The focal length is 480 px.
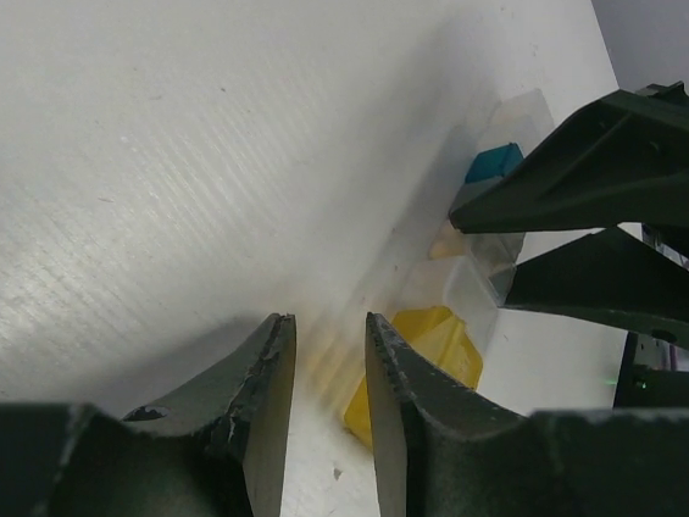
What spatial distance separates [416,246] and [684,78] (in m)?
0.473

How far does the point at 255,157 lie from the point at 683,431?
0.146m

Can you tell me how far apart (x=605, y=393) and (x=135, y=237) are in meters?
0.382

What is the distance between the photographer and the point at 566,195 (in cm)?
19.2

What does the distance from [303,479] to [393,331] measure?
73mm

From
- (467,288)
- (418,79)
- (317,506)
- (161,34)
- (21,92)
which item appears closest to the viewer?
(21,92)

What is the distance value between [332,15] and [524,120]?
0.129m

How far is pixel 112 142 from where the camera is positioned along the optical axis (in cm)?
12.7

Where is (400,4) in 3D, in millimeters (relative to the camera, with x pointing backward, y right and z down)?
(-231, 27, -122)

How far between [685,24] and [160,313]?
1.896ft

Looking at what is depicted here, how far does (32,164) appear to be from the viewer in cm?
11.3

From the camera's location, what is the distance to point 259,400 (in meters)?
0.080

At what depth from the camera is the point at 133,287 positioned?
12.8 cm

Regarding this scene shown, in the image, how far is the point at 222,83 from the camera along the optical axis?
15.5cm

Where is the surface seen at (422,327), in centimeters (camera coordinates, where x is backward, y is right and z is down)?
(-18.1, 2.9, 2.6)

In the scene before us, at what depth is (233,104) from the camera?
157 mm

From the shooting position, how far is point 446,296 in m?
0.194

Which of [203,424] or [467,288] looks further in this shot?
[467,288]

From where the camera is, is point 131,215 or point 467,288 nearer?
point 131,215

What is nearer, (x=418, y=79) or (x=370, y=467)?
(x=370, y=467)

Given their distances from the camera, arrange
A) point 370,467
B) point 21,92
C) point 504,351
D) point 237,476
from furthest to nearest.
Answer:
point 504,351 → point 370,467 → point 21,92 → point 237,476

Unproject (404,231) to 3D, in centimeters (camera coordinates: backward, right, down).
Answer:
(-21.5, 2.7, -1.2)

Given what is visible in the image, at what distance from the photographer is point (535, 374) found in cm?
29.5
